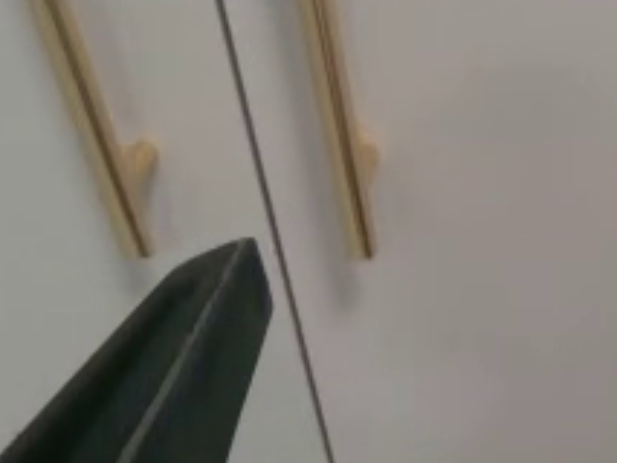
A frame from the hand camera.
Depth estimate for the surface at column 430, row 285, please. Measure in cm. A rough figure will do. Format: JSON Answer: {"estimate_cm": 35}
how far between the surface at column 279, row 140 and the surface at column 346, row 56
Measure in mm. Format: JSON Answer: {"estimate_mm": 41}
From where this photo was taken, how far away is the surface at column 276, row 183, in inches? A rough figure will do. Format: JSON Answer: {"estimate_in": 13}
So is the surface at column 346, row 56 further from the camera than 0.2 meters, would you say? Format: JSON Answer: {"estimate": true}
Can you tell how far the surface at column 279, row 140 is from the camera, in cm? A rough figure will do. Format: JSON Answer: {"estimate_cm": 33}
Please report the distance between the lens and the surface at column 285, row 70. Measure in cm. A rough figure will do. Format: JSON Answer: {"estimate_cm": 31}
